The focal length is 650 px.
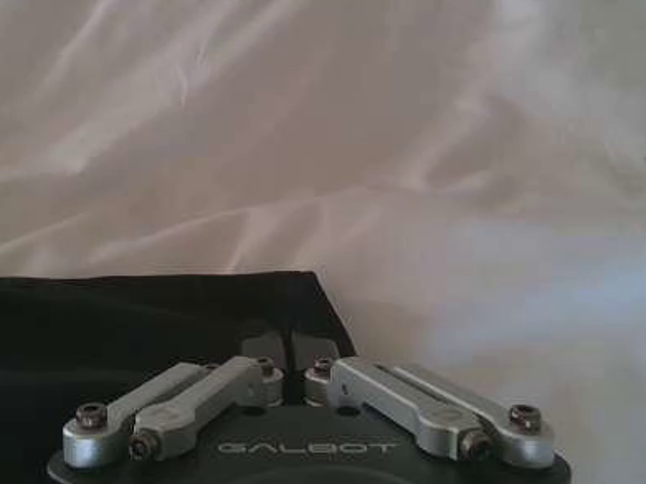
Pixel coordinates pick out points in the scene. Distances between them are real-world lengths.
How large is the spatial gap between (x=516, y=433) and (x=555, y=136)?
0.222m

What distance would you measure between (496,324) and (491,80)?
16.2 cm

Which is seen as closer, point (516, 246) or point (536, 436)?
point (536, 436)

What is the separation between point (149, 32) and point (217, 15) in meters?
0.044

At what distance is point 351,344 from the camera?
0.793ft

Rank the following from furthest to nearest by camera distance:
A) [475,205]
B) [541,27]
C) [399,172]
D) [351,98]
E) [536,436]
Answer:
1. [541,27]
2. [351,98]
3. [399,172]
4. [475,205]
5. [536,436]

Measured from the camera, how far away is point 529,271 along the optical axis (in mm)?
260

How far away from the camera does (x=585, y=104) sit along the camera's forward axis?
332mm

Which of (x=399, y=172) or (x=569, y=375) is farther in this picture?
(x=399, y=172)

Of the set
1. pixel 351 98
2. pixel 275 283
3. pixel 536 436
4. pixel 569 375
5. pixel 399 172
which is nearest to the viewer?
pixel 536 436

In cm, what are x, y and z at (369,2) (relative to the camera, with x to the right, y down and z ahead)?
(2.9, -15.0, 40.2)

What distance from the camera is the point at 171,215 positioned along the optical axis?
29.4 cm

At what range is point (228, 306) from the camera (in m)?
0.257

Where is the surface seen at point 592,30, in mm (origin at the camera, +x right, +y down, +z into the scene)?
(149, -118, 368)

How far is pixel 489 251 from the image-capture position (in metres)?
0.266

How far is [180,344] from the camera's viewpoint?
0.238 meters

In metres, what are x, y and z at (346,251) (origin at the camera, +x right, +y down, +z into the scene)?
(0.009, 0.004, 0.274)

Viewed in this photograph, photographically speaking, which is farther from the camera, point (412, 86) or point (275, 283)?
point (412, 86)

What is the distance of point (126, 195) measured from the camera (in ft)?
0.991

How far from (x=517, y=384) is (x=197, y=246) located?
138 mm

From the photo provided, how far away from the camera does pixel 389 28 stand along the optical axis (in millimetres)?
386

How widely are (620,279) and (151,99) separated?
9.54 inches

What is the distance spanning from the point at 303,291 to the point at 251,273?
0.97 inches
